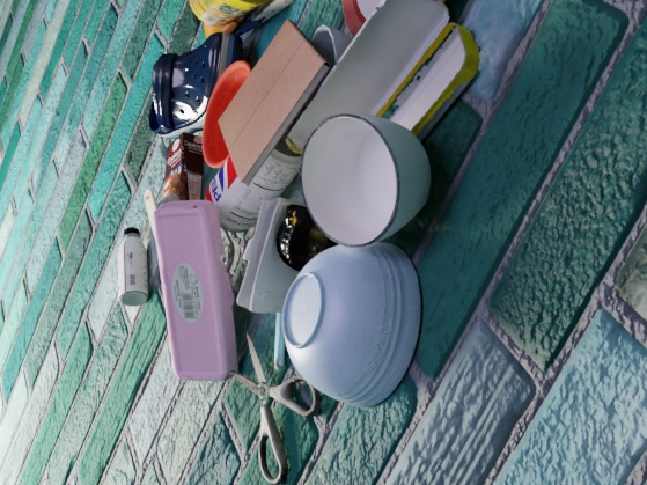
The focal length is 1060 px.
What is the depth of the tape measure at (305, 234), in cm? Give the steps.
Opposite edges: (286, 207), (322, 251)
Physical size ≈ 5.5 cm
Apparent size = √((322 - 286)² + (251 - 207)²) = 57 px
Distance from the camera = focal length · physical size / apparent size = 1060 · 5.5 / 57 = 102.3 cm
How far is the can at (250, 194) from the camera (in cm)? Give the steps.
Opposite edges: (299, 152), (225, 230)
Physical size ≈ 11.7 cm
Apparent size = √((299 - 225)² + (230 - 152)²) = 108 px
Distance from the camera = focal length · physical size / apparent size = 1060 · 11.7 / 108 = 114.8 cm
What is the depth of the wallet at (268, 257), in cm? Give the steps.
Opposite edges: (285, 198), (261, 313)
Physical size ≈ 11.7 cm
Apparent size = √((285 - 261)² + (313 - 198)²) = 117 px
Distance from the camera = focal length · physical size / apparent size = 1060 · 11.7 / 117 = 106.0 cm
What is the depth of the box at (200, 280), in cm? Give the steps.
Opposite edges: (184, 201), (207, 380)
Physical size ≈ 20.3 cm
Apparent size = √((207 - 184)² + (380 - 201)²) = 180 px
Distance from the camera = focal length · physical size / apparent size = 1060 · 20.3 / 180 = 119.5 cm
